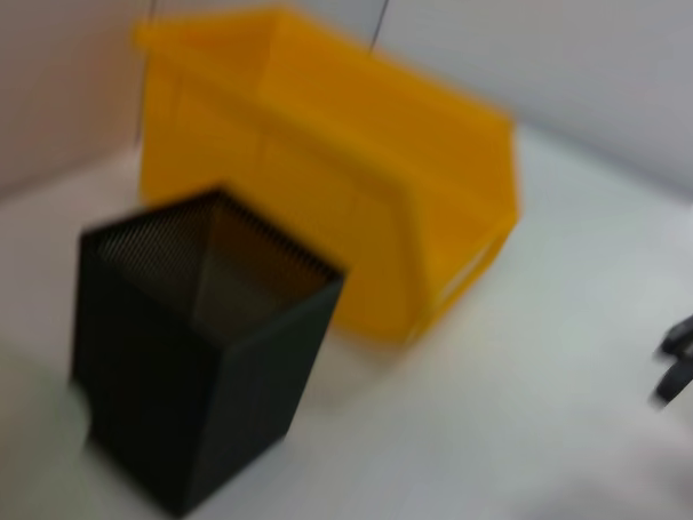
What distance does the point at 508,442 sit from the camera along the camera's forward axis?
1.336 feet

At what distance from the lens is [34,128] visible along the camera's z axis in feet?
1.38

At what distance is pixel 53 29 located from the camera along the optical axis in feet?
1.31

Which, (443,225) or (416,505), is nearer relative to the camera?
(416,505)

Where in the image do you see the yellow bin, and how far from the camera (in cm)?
[343, 215], 39.1 cm

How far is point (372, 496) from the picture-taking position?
34.4cm

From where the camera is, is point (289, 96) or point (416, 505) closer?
point (416, 505)

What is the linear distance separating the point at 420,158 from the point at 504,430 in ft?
0.74

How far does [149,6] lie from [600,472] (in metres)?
0.41

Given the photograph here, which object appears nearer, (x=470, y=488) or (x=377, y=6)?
(x=470, y=488)

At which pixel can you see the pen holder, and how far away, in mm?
(193, 352), 252 mm

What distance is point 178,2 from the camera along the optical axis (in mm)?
489

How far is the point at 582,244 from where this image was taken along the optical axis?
0.69 m

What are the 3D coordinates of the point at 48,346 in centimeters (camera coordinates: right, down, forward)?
(-15.7, 4.6, 36.9)

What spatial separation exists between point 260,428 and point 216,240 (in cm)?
8.8

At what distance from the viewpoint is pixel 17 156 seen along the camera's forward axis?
16.53 inches

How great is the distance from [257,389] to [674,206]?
0.64 meters

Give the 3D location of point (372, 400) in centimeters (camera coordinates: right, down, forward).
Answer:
(1.5, 8.1, 40.3)

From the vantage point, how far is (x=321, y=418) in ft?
1.24
